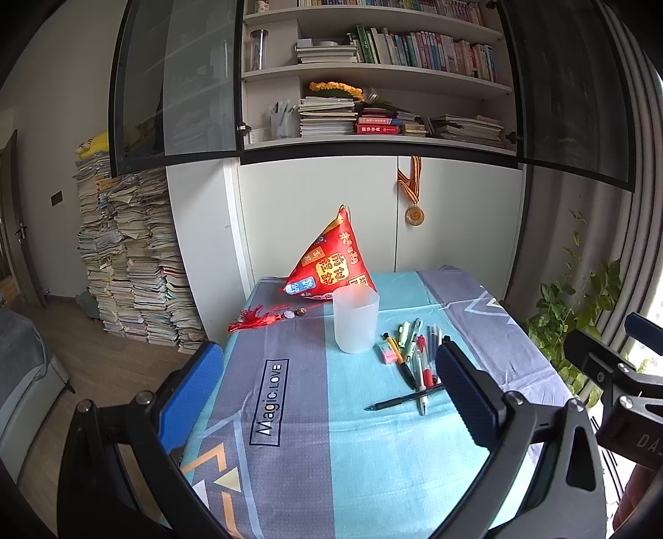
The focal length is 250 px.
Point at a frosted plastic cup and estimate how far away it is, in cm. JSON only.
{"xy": [355, 320], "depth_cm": 38.0}
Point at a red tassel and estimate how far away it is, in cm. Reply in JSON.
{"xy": [265, 317], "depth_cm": 49.7}
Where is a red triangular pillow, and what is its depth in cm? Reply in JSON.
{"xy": [332, 265], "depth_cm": 49.8}
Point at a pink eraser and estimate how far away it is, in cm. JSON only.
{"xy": [386, 353], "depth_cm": 39.3}
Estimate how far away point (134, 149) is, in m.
0.652
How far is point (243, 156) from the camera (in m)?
0.751
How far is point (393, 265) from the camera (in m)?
0.894
